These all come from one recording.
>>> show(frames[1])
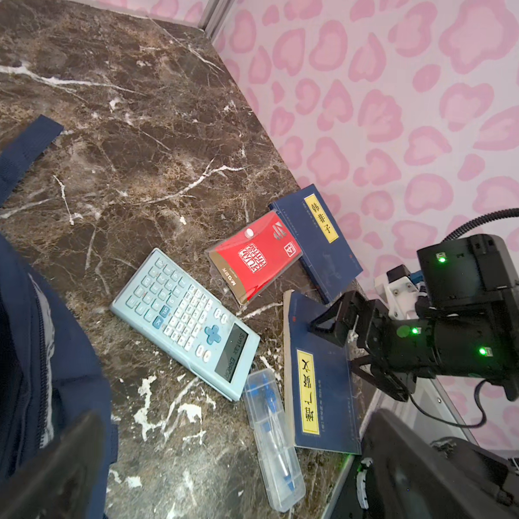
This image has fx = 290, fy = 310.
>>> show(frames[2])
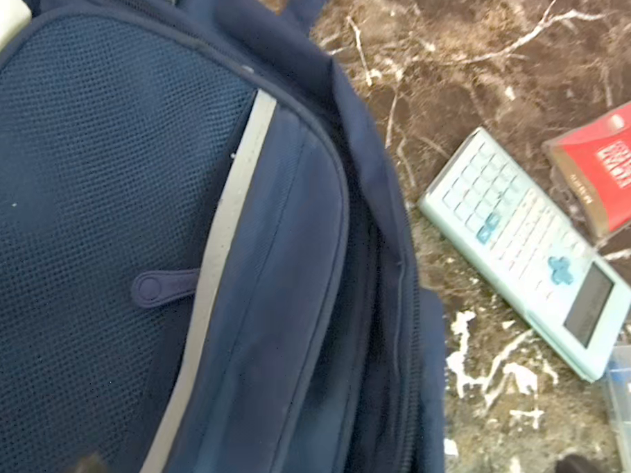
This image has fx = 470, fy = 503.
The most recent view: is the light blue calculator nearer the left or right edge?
Right

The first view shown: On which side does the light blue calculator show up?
Left

